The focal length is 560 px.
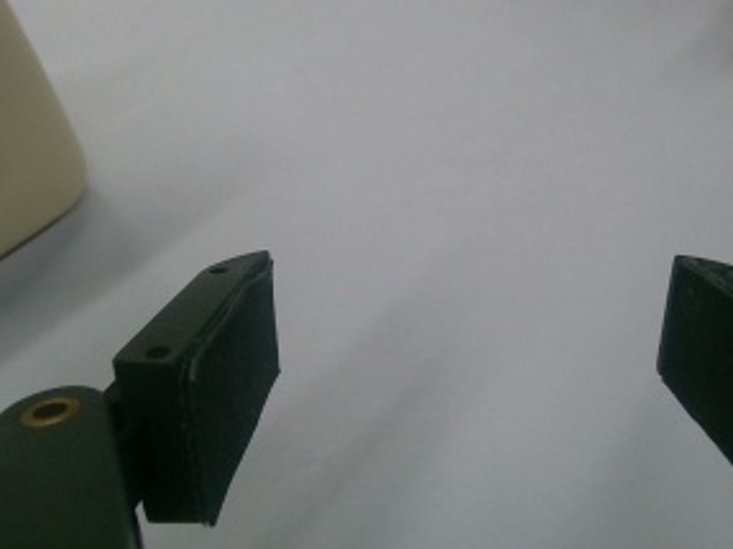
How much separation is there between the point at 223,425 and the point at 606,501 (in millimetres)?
128

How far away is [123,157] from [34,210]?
4.2cm

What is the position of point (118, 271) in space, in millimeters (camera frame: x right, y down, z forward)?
(-80, -1, 188)

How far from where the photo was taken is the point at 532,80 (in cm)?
25.2

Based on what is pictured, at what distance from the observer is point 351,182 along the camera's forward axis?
0.21 metres

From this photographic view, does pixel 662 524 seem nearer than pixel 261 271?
No

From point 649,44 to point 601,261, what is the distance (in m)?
0.14

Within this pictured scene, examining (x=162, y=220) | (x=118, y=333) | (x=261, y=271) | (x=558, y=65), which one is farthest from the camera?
(x=558, y=65)

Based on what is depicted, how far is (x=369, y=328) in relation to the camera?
0.18m

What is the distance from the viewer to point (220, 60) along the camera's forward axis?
244mm

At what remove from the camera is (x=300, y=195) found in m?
0.21

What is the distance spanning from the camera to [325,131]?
22.6cm

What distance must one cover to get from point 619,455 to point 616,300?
0.186 ft

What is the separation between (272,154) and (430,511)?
0.14m

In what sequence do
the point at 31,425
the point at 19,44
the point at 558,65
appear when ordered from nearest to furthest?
the point at 31,425
the point at 19,44
the point at 558,65

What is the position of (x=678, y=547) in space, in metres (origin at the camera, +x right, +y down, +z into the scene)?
(0.091, 0.080, 0.152)

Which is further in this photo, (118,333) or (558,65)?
(558,65)

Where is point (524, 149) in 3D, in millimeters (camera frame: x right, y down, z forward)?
(67, -53, 229)

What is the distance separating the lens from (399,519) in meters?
0.15

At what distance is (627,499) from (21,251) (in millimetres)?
206

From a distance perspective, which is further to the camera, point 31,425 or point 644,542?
point 644,542

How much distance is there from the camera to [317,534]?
0.15 m

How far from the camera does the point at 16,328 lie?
0.18 m
